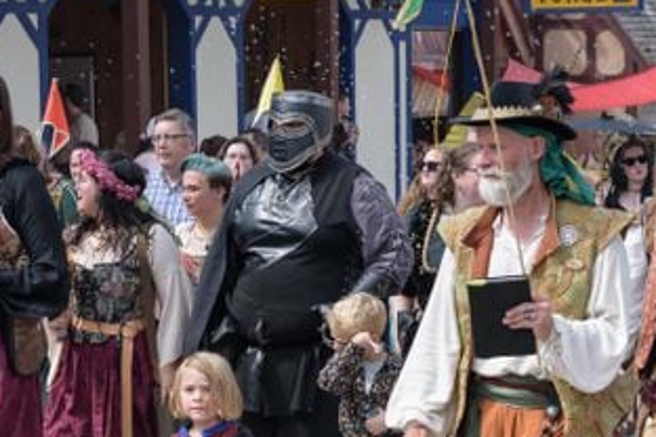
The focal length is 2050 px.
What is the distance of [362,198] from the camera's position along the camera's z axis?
7.73 metres

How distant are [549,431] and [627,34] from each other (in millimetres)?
31048

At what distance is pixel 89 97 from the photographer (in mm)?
21702

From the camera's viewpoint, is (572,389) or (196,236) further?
(196,236)

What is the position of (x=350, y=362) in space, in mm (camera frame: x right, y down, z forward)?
(80, 519, 7382)

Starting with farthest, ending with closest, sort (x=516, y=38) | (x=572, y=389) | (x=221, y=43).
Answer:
(x=516, y=38), (x=221, y=43), (x=572, y=389)

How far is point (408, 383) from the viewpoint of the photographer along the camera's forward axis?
5.73m

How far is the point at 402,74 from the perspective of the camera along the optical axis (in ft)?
82.9

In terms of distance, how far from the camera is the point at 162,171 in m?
10.7

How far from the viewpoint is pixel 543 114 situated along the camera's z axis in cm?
566

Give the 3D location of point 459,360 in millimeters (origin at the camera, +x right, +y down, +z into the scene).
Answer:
(364, 393, 5680)

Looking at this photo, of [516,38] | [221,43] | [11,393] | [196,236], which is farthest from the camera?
[516,38]

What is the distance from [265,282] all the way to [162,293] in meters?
0.52

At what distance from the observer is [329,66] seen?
20.3 m

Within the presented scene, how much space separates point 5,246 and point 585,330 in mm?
2093

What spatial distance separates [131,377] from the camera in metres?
8.07

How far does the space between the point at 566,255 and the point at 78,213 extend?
3.11 metres

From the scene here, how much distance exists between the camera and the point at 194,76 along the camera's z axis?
20556mm

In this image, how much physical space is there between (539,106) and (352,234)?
2.04m

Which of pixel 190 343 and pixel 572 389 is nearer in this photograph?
pixel 572 389

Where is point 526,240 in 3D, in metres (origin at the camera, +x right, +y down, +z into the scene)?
(0.55, 0.06, 5.72)

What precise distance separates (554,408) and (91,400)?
115 inches

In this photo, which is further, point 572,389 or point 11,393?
point 11,393
